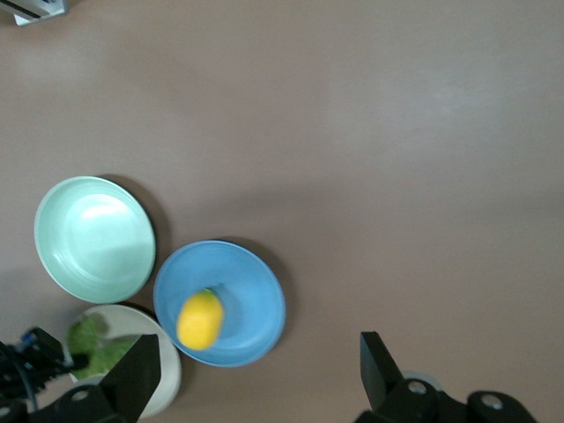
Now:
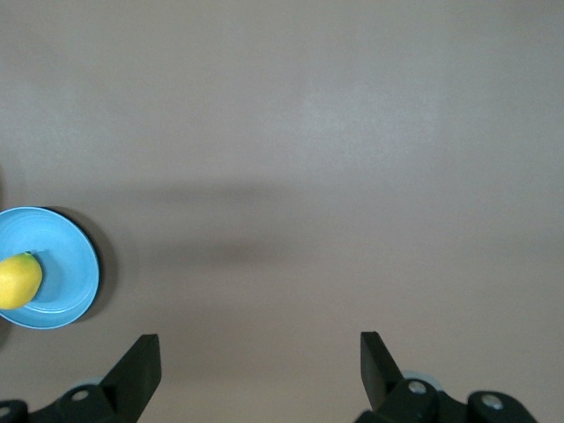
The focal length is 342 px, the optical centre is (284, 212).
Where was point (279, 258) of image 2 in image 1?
[481, 253]
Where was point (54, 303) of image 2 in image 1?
[236, 338]
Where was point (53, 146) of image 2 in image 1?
[213, 174]
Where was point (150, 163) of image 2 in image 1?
[318, 172]
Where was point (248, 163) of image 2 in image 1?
[430, 151]
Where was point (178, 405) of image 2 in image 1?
out of view
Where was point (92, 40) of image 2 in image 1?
[240, 55]
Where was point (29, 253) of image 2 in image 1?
[209, 289]
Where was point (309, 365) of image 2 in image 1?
[534, 373]
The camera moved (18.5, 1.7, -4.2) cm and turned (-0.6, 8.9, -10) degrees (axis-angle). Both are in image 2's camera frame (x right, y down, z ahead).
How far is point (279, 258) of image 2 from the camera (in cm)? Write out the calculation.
Same point in image 1: (481, 253)
Lens distortion: small
Without the rotation = (481, 253) rotated by (0.6, -8.9, 10) degrees = (407, 273)
Parallax in x = 407 − 279 = 128 px
Pixels from centre = 407 − 284 = 123 px
Depth = (focal length × move right − pixels from centre × move ahead) ÷ parallax = (342 × 18.5 − 123 × (-4.2)) ÷ 128 = (6327 − (-516.6)) ÷ 128 = 6843.6 ÷ 128 = 53.5 cm
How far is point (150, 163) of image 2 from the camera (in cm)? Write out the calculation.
Same point in image 1: (318, 172)
Lens distortion: small
Without the rotation = (318, 172) rotated by (0.6, -8.9, 10) degrees = (272, 170)
Parallax in x = 272 − 150 = 122 px
Pixels from centre = 272 − 284 = -12 px
Depth = (focal length × move right − pixels from centre × move ahead) ÷ parallax = (342 × 18.5 − (-12) × (-4.2)) ÷ 122 = (6327 − 50.4) ÷ 122 = 6276.6 ÷ 122 = 51.4 cm
